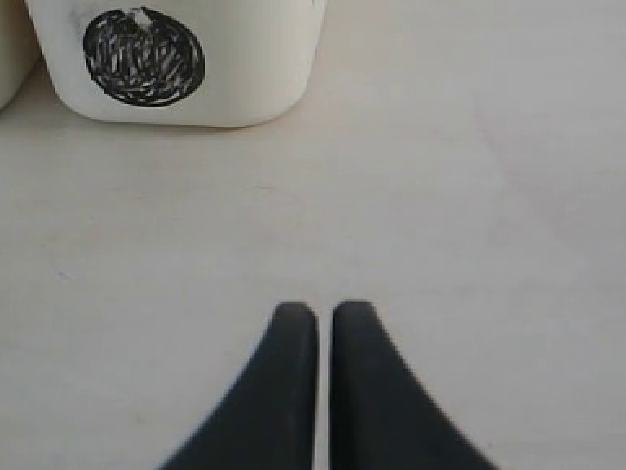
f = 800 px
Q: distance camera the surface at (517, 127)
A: I'd estimate 47.0 cm.
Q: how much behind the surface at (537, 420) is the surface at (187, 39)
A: Roughly 10.5 cm farther from the camera.
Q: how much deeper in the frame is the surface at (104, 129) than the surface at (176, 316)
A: Looks like 11.5 cm.
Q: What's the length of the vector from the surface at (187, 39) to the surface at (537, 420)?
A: They're about 25.6 cm apart.
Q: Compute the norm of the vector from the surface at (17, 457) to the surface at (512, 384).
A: About 19.3 cm, straight-line.
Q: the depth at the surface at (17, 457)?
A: 31.7 cm, roughly.
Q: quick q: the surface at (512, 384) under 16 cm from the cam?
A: No.
